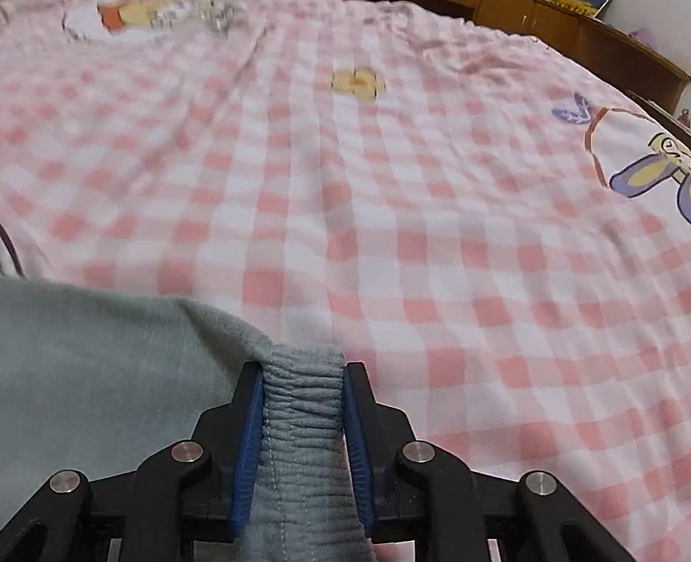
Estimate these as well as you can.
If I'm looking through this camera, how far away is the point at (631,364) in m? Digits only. 0.181
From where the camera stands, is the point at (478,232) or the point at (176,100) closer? point at (478,232)
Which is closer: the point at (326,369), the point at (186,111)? point at (326,369)
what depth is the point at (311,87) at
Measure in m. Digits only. 0.313
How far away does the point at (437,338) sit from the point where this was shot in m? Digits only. 0.166
